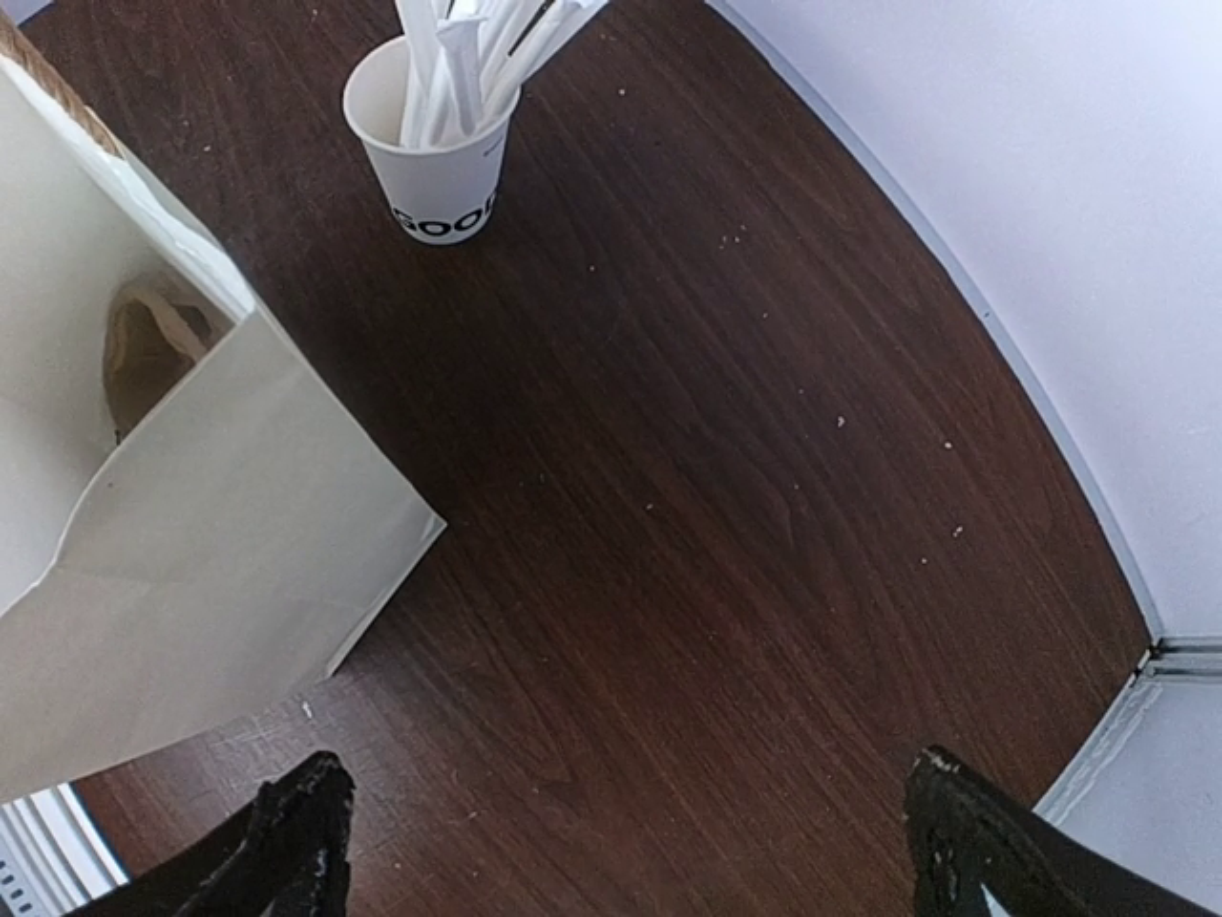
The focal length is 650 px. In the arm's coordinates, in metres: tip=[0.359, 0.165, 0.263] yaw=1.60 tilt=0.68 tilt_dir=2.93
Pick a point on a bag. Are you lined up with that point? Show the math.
Bag: at (197, 568)
Where the gripper would land if it went straight down: (544, 672)
Error right in the image ≈ -0.089 m
Error up in the image ≈ 0.038 m
Image right, in the arm's axes = (cos(yaw), sin(yaw)) = (cos(1.60), sin(1.60)) = (-0.029, 1.000)
Image up, in the arm's axes = (-sin(yaw), cos(yaw)) = (-1.000, -0.029)
Move = error right * image right + error up * image up = -0.089 * (-0.029, 1.000) + 0.038 * (-1.000, -0.029) = (-0.035, -0.090) m
Target = tip + move = (0.359, 0.165) + (-0.035, -0.090) = (0.324, 0.075) m
Length of the move = sqrt((-0.035)^2 + (-0.090)^2) = 0.097 m
Lined up (within 0.02 m)? 0.097 >= 0.02, so no
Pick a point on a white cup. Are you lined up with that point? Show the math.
White cup: at (440, 190)
Where the gripper would land if it went straight down: (544, 672)
Error right in the image ≈ -0.062 m
Error up in the image ≈ 0.240 m
Image right, in the arm's axes = (cos(yaw), sin(yaw)) = (cos(1.60), sin(1.60)) = (-0.029, 1.000)
Image up, in the arm's axes = (-sin(yaw), cos(yaw)) = (-1.000, -0.029)
Move = error right * image right + error up * image up = -0.062 * (-0.029, 1.000) + 0.240 * (-1.000, -0.029) = (-0.238, -0.069) m
Target = tip + move = (0.359, 0.165) + (-0.238, -0.069) = (0.121, 0.096) m
Length of the move = sqrt((-0.238)^2 + (-0.069)^2) = 0.248 m
Lined up (within 0.02 m)? 0.248 >= 0.02, so no
